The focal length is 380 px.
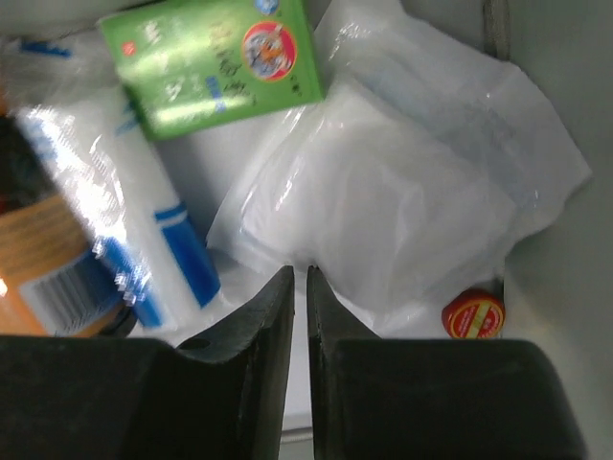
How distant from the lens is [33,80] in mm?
99

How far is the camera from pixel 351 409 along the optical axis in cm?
3.0

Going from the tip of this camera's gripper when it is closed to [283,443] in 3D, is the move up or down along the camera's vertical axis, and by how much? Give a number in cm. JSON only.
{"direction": "down", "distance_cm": 9.7}

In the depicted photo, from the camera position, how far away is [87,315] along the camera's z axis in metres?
0.123

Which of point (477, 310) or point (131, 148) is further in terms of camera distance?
point (477, 310)

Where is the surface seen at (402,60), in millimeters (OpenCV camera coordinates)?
(29, -54, 122)

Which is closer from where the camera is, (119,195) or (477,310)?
(119,195)

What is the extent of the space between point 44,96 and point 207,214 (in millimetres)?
63

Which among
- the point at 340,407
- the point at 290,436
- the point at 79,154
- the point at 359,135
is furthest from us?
the point at 290,436

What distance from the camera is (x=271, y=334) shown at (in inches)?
3.36

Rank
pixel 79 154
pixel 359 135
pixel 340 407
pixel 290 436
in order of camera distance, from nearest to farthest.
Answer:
pixel 340 407 < pixel 79 154 < pixel 359 135 < pixel 290 436

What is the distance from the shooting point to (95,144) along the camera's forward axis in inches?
3.95

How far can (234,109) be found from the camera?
0.365ft

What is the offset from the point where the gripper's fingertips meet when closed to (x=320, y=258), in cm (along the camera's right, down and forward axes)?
(0.8, -0.6, 0.1)

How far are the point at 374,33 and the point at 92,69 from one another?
0.275 ft

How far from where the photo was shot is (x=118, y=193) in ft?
0.354

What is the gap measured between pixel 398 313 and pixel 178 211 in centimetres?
10.2

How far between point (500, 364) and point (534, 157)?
0.344ft

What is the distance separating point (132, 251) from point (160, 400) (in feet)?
0.299

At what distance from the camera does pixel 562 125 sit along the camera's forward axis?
10.2 cm

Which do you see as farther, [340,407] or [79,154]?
[79,154]

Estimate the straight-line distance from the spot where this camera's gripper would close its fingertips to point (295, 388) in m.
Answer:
0.073

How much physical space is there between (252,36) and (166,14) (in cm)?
2.3

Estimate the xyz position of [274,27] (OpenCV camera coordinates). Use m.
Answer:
(-0.011, -0.054, 0.100)

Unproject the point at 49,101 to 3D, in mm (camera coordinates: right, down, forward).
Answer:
(-67, -32, 95)

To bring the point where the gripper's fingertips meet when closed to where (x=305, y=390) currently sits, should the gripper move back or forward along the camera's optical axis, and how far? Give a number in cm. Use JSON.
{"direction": "forward", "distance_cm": 3.9}

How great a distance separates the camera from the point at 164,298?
12.6 cm
